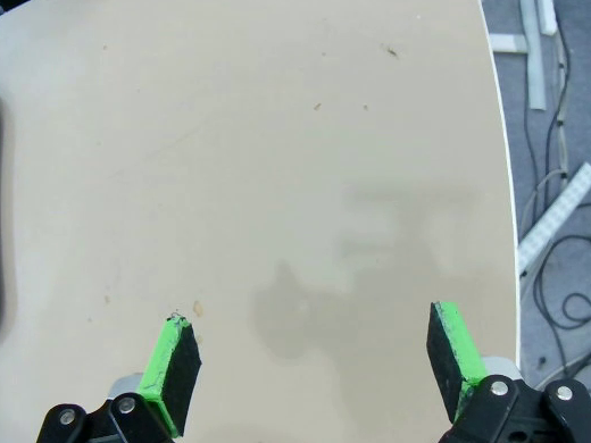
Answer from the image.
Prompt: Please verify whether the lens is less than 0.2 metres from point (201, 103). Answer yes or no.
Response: No.

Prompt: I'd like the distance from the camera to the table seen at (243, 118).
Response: 287 millimetres.

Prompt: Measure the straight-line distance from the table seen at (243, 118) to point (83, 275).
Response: 179 millimetres.

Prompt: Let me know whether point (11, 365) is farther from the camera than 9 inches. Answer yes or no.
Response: Yes.

